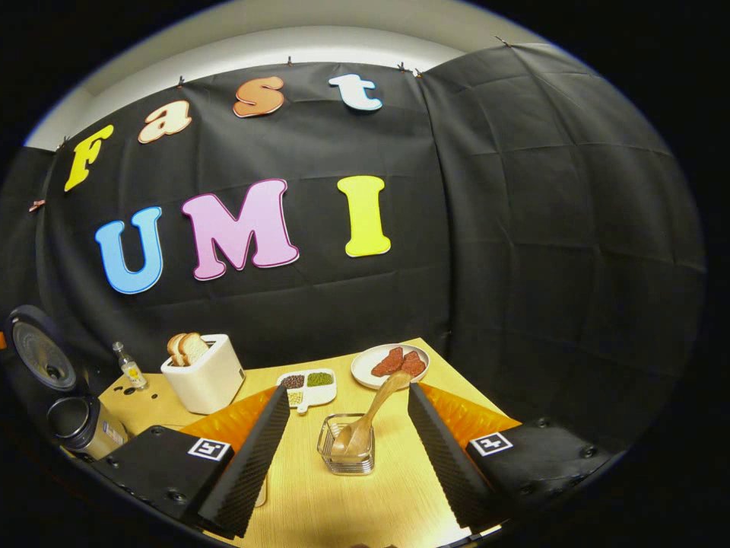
**Question:** Estimate the distance from the camera to the point at <169, 259>.
**Answer:** about 59.8 cm

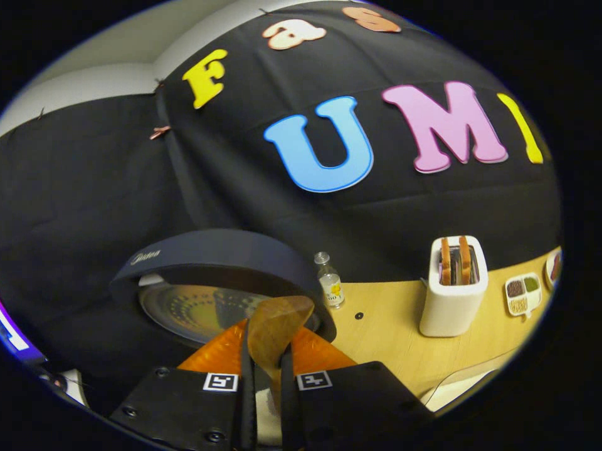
**Question:** Estimate the distance from the camera to the point at <236, 168>.
**Answer:** about 66.1 cm

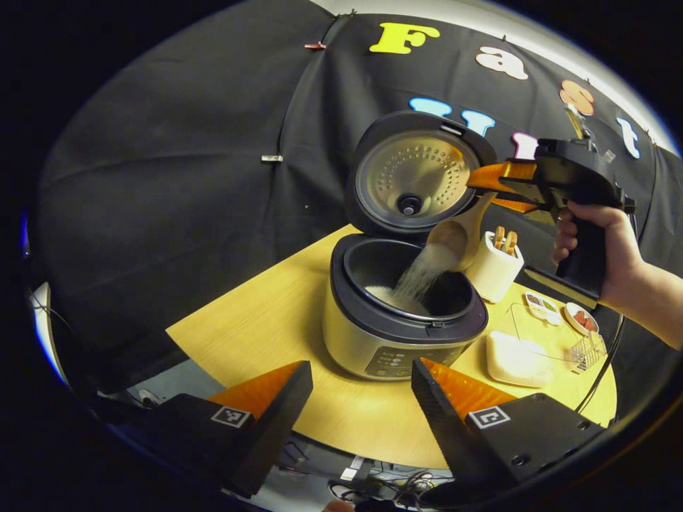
**Question:** Estimate the distance from the camera to the point at <501, 269>.
**Answer:** about 47.3 cm

